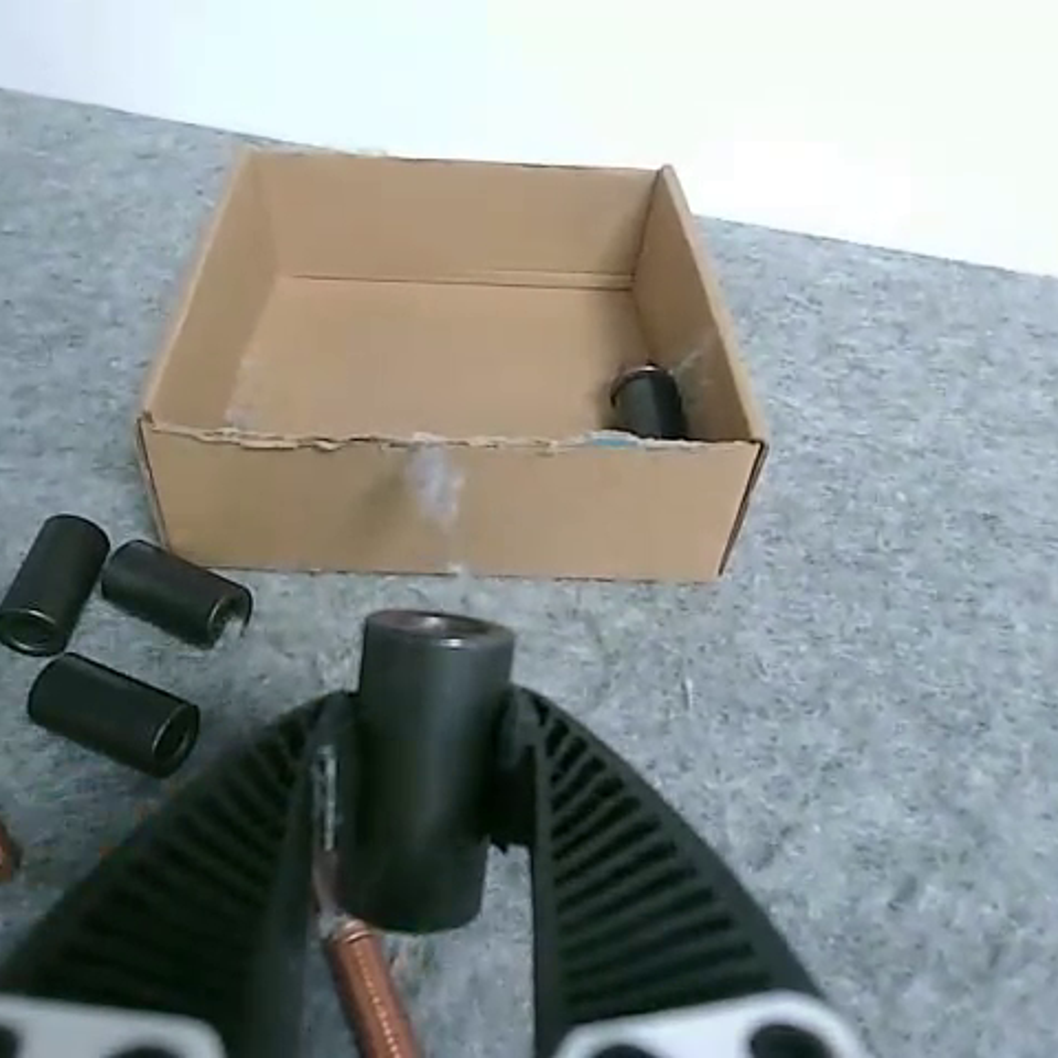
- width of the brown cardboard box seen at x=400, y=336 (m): 0.149
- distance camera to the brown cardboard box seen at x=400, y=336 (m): 0.351
